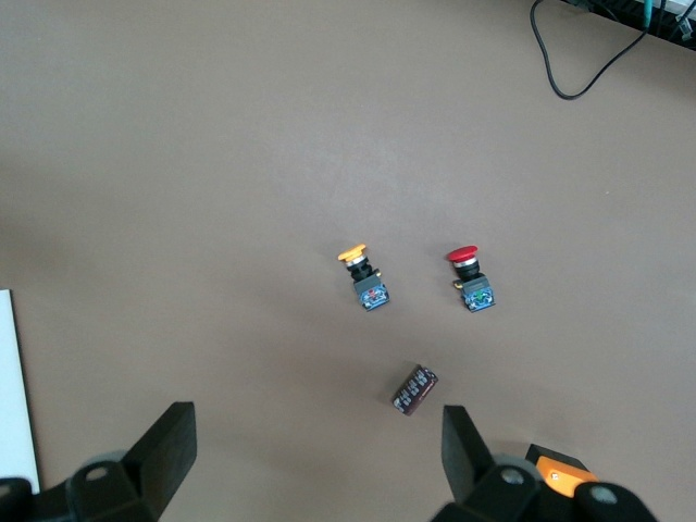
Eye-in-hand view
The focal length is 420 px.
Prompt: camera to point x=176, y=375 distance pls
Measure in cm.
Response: 57.4cm, roughly.

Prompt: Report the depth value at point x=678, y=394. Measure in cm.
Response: Estimated at 54.9cm.

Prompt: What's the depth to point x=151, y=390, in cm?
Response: Somewhere near 57.7cm.

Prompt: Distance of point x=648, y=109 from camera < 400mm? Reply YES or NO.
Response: NO.

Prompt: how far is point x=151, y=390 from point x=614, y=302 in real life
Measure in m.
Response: Straight line: 0.632m.

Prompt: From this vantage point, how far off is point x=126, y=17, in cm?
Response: Point x=126, y=17 sits about 53.9cm away.

